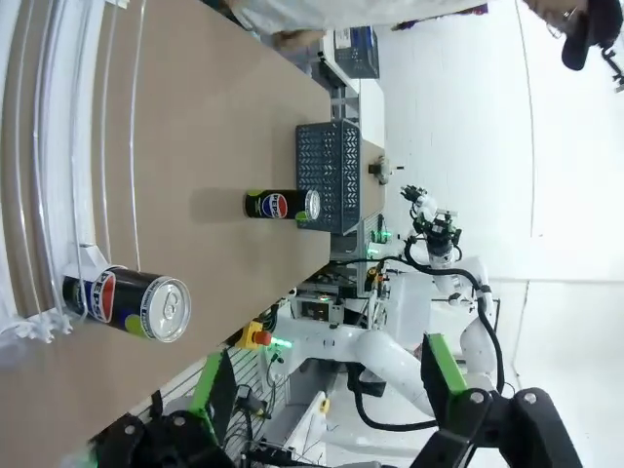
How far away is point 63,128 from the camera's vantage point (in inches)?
11.09

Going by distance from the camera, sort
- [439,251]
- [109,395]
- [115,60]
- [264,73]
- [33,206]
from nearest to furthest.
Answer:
[33,206] → [115,60] → [109,395] → [264,73] → [439,251]

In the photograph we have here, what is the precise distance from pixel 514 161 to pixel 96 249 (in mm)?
4766

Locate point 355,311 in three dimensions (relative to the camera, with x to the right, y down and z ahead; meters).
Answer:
(0.335, 0.557, 3.223)

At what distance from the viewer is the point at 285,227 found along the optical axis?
87.0 centimetres

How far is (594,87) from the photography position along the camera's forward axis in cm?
338.4

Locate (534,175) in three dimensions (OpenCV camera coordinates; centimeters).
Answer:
(280.8, -98.4, 394.0)

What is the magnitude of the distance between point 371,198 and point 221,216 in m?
2.59

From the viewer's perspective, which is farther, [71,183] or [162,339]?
[71,183]

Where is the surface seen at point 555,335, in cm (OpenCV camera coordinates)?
(325.9, 116.5, 402.5)

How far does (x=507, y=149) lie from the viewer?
4.03 metres

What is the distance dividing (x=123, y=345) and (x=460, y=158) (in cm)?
460.7

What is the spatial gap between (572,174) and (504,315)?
6.986 ft

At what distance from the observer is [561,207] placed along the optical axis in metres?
3.85

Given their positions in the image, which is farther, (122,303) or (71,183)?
(71,183)

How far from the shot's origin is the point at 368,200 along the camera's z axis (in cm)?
291.5

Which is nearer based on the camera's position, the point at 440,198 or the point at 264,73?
the point at 264,73

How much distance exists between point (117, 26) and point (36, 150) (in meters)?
0.19

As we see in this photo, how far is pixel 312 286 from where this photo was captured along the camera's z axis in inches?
125.31

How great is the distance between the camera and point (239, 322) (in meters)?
0.68

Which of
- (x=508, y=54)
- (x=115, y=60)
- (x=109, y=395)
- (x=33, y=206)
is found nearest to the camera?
(x=33, y=206)

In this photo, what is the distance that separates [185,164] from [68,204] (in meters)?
0.22

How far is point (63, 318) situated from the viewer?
29.1cm
